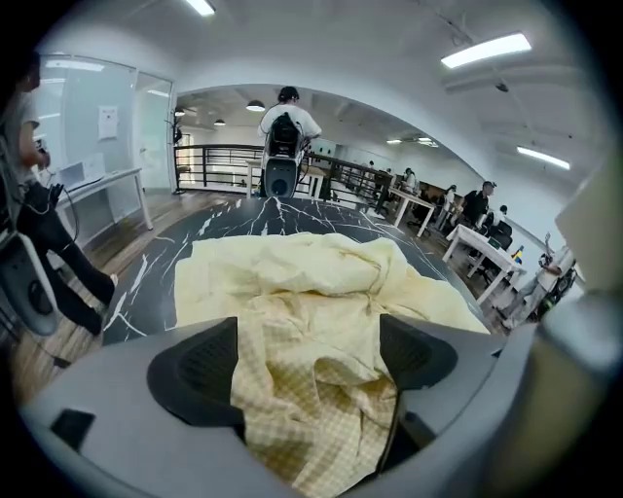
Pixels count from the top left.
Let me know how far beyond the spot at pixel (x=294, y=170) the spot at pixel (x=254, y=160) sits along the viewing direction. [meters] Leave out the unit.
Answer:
0.27
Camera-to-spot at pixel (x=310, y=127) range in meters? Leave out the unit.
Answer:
1.23
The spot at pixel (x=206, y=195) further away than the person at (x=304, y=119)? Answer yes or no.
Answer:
Yes.
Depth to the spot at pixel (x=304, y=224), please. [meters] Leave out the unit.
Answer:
0.41
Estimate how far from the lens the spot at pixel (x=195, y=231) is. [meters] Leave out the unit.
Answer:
0.27
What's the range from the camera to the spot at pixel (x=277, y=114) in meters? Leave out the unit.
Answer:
1.11
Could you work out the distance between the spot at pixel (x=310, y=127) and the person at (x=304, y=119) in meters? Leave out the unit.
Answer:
0.11
